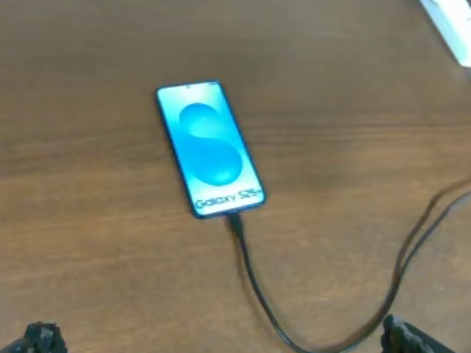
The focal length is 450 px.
How about the phone at x=222, y=185, does it exceed 20 cm across?
Answer: no
camera to the phone at x=222, y=185 distance pls
(Unit: cm) Number only.
Answer: 44.6
